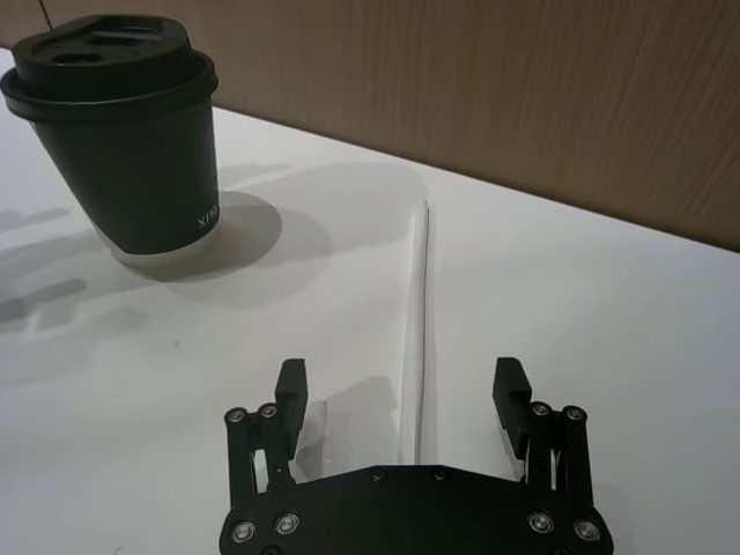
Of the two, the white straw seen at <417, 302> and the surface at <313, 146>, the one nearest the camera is the white straw seen at <417, 302>.
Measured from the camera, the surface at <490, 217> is 0.30 m away.
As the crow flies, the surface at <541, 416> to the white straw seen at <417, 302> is 0.11 m.
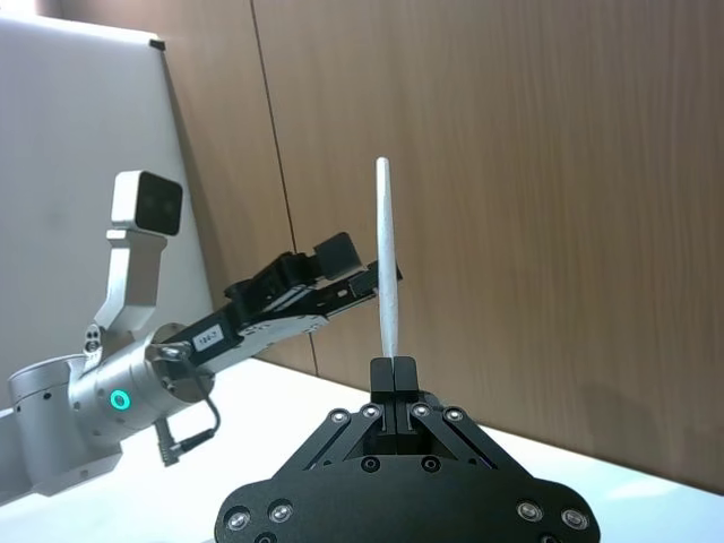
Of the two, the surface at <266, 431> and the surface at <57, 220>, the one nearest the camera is the surface at <266, 431>.
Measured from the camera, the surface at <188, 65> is 0.80 m away.
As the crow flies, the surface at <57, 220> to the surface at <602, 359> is 0.82 m.
